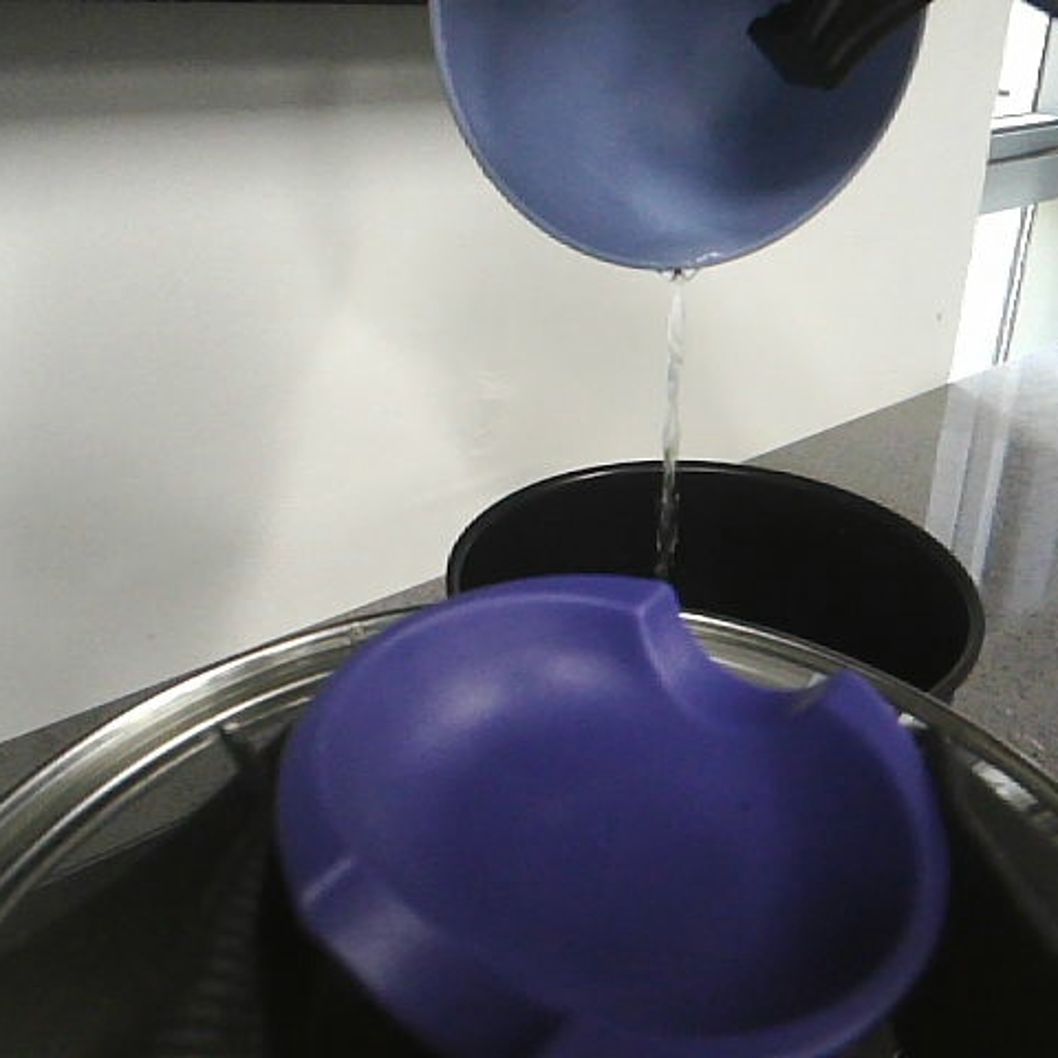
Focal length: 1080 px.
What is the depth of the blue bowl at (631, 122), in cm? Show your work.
Real span ~ 13.1 cm
Edge pixels: (463, 134), (880, 134)
Span in pixels = 880 - 463 = 417 px
Distance from the camera = focal length * real span / span in pixels = 1080 * 13.1 / 417 = 33.9 cm
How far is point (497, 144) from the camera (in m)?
0.334
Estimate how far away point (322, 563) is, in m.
0.561
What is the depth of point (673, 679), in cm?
10.7
